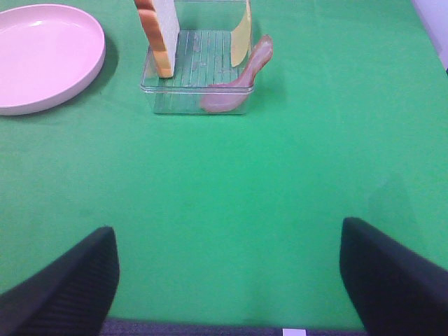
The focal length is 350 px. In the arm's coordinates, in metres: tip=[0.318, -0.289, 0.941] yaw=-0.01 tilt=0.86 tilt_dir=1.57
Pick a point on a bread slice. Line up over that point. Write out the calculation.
Bread slice: at (157, 14)
Spot straight below the gripper: (220, 307)
Offset right in the picture ≈ -0.071 m
Offset up in the picture ≈ 0.303 m
Picture right, in the arm's axes = (cos(yaw), sin(yaw)) = (cos(-0.01), sin(-0.01)) = (1.000, -0.010)
Picture up, in the arm's axes = (-sin(yaw), cos(yaw)) = (0.010, 1.000)
Move = offset right · picture right + offset up · picture up = -0.071 · (1.000, -0.010) + 0.303 · (0.010, 1.000) = (-0.068, 0.304) m
New position = tip + move = (0.318, -0.289) + (-0.068, 0.304) = (0.250, 0.015) m
Length of the move = √((-0.068)² + 0.304²) = 0.312 m
Lined up before moving (within 0.02 m)? 0.312 ≥ 0.02, so no
